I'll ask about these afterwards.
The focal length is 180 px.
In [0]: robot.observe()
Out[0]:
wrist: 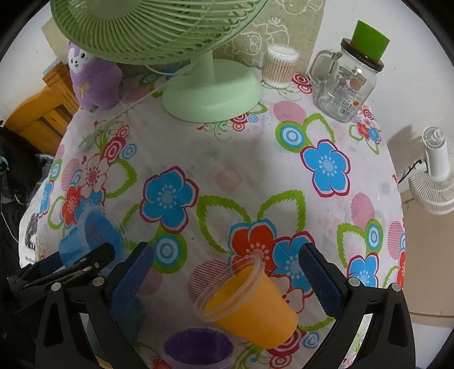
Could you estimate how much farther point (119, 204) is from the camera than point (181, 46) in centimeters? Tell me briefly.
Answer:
9.8 centimetres farther.
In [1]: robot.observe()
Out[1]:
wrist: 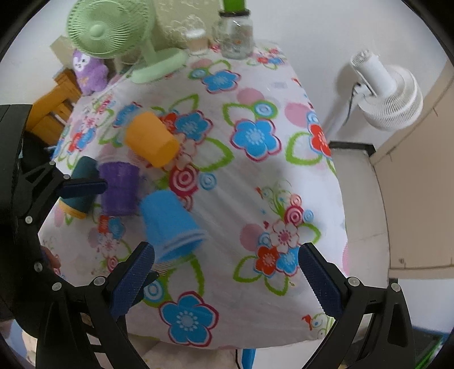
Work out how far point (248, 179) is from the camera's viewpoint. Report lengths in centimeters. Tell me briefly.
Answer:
Maybe 24.9 centimetres.
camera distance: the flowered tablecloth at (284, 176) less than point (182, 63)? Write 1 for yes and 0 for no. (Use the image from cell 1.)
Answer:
1
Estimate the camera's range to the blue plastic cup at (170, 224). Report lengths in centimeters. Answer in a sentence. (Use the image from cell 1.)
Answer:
Its depth is about 17.9 centimetres.
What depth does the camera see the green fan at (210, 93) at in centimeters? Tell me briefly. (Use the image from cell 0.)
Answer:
Somewhere near 23.9 centimetres.
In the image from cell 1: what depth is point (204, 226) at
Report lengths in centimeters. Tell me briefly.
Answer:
Looks like 23.5 centimetres.
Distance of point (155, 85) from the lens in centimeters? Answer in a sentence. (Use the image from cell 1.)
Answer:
It's about 34.7 centimetres away.
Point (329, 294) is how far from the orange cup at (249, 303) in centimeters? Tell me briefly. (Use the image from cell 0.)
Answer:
About 6.4 centimetres, straight-line.
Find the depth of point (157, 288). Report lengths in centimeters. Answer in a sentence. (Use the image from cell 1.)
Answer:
It's about 21.3 centimetres away.
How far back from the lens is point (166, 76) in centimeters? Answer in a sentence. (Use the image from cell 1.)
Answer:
Its depth is about 35.6 centimetres.
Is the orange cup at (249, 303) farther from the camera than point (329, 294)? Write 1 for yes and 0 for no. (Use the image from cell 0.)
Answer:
1
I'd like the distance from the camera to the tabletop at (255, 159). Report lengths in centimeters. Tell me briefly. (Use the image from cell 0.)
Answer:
Close to 22.3 centimetres.
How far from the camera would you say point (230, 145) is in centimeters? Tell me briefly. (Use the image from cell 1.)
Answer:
Looks like 26.9 centimetres.
